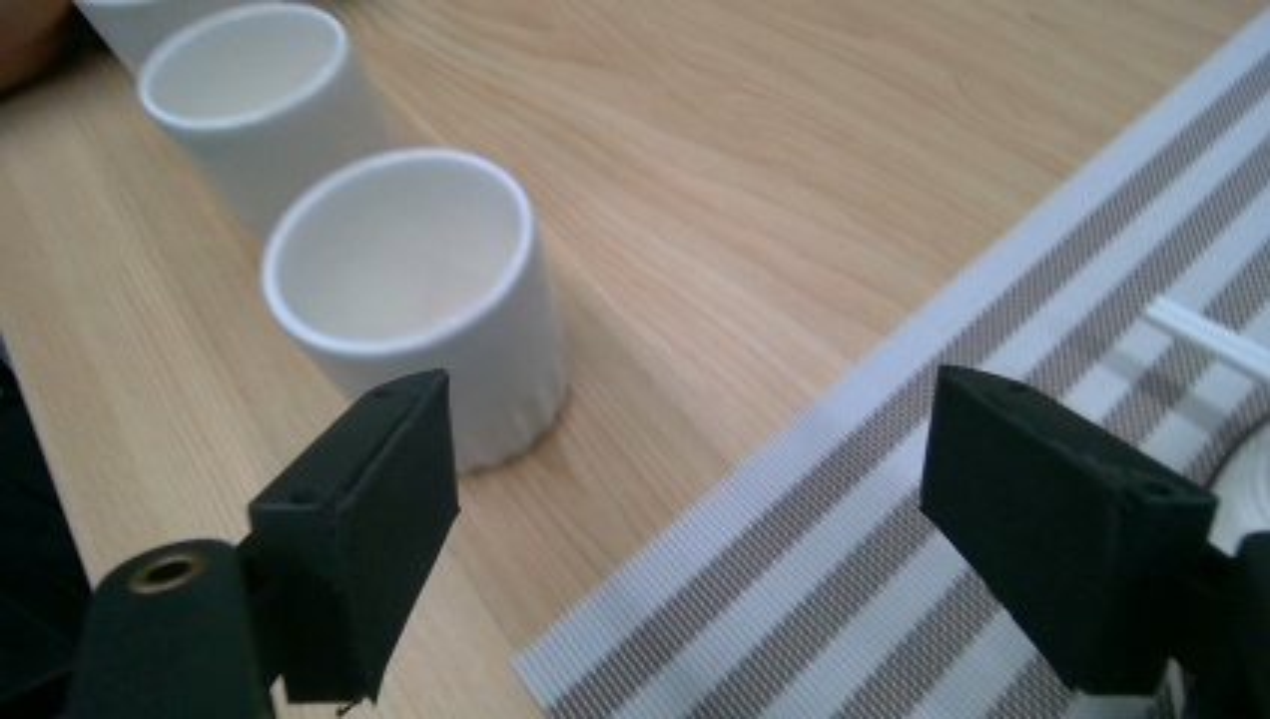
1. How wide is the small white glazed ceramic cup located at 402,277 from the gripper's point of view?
approx. 8.6cm
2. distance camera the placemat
approx. 16.7cm
